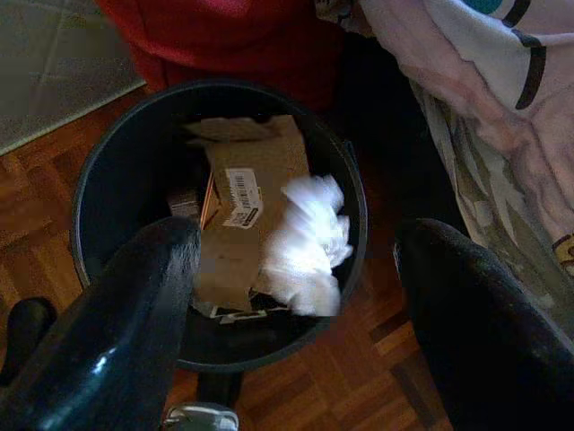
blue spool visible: No.
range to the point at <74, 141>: 632 millimeters.
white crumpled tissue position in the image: <309, 242>
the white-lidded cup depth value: No white-lidded cup in this image.
